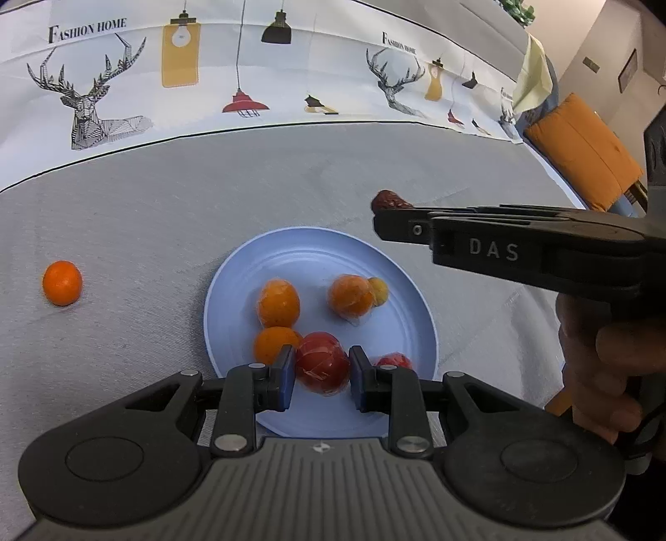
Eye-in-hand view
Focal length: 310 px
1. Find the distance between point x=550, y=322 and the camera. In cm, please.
Close to 36.6 centimeters.
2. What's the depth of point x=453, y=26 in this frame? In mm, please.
It's roughly 538 millimeters from the lens.
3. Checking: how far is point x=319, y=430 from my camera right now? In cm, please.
It's roughly 20.0 centimeters from the lens.
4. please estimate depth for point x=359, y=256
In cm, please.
About 30.0 centimeters from the camera.
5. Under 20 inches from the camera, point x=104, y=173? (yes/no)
Yes
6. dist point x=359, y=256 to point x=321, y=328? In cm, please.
Approximately 8.5 centimeters.
